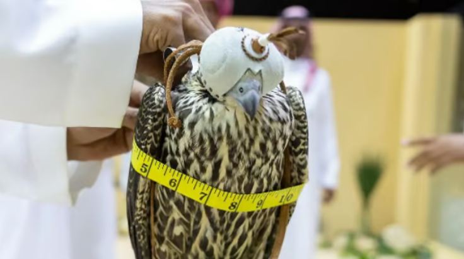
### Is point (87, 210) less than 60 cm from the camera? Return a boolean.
false

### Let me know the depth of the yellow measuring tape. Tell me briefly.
Estimated at 70.5 cm.

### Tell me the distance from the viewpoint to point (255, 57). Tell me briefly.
Close to 66.4 cm.

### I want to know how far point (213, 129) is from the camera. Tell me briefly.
69.4 cm, roughly.

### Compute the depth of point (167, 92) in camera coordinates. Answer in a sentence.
The camera is 69.8 cm from point (167, 92).

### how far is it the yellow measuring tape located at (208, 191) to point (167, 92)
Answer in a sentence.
The distance is about 8.9 cm.

